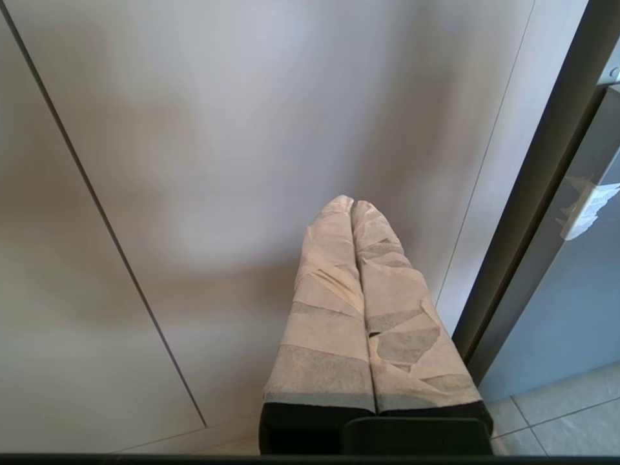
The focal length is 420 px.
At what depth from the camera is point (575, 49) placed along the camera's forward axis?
48.6 centimetres

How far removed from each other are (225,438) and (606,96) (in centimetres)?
91.2

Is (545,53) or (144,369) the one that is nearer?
(545,53)

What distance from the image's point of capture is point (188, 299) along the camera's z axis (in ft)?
1.825

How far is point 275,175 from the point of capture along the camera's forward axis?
0.460 m

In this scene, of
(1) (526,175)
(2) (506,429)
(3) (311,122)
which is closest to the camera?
(3) (311,122)

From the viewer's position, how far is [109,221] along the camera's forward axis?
1.432 feet

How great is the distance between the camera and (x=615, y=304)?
781mm

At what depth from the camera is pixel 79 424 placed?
695mm

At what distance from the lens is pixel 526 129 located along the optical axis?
1.738 ft

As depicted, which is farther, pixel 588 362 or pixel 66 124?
pixel 588 362

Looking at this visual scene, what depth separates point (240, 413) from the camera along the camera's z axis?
84.5 cm

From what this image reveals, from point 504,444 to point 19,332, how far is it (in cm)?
97.0

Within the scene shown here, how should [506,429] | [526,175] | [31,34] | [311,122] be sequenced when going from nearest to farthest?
[31,34] → [311,122] → [526,175] → [506,429]

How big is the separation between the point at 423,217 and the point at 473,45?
0.763ft

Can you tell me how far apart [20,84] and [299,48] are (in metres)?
0.224

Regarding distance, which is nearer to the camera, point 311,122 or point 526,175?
point 311,122

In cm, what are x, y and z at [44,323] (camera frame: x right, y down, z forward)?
(-32.1, 11.0, 51.0)

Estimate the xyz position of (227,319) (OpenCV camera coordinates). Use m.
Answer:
(-0.120, 0.127, 0.613)

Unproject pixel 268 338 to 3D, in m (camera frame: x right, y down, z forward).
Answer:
(-0.067, 0.172, 0.682)

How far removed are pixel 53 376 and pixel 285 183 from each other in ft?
1.421

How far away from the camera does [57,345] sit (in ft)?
1.787

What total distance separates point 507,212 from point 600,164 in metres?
0.175
